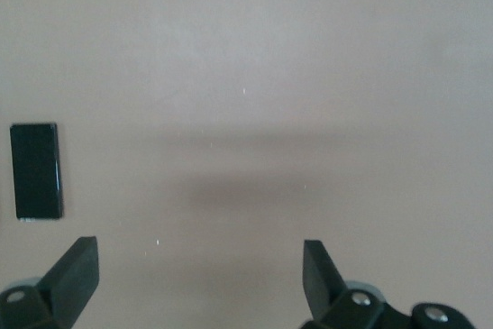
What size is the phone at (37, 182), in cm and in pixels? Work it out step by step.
Actual size ≈ 15.7 cm
Edges: (33, 124), (40, 220)
Size in the image = √((40 − 33)² + (220 − 124)²) = 96 px
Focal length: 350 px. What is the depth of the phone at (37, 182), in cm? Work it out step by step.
Depth = focal length × actual size ÷ size in the image = 350 × 15.7 ÷ 96 = 57.2 cm
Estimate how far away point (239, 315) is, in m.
0.58
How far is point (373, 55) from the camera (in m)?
0.53
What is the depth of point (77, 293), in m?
0.13
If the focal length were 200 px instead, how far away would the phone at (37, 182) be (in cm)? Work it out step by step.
Depth = focal length × actual size ÷ size in the image = 200 × 15.7 ÷ 96 = 32.7 cm
